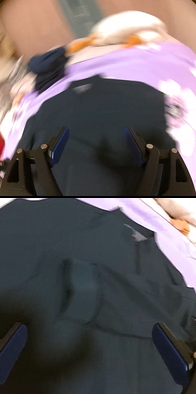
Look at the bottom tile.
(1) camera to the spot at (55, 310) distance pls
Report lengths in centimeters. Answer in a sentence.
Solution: Measured from the camera, the spot at (55, 310) is 18.0 centimetres away.
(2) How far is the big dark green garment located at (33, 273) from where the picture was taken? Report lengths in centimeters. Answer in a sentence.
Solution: The distance between the lens and the big dark green garment located at (33, 273) is 18.0 centimetres.
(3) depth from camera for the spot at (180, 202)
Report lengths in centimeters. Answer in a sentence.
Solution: The distance between the camera and the spot at (180, 202) comes out to 51.2 centimetres.
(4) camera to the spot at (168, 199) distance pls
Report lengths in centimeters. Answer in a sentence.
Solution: From where the picture was taken, the spot at (168, 199) is about 53.1 centimetres away.
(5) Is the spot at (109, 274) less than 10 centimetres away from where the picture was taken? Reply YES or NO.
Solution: NO.
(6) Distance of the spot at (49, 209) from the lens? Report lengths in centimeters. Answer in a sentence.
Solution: As far as I can tell, the spot at (49, 209) is 23.8 centimetres from the camera.
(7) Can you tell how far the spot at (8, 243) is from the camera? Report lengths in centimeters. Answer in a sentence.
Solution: The spot at (8, 243) appears at a camera distance of 16.9 centimetres.
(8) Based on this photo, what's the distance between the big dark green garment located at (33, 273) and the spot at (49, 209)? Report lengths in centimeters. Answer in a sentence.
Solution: The direct distance between the big dark green garment located at (33, 273) and the spot at (49, 209) works out to 14.6 centimetres.
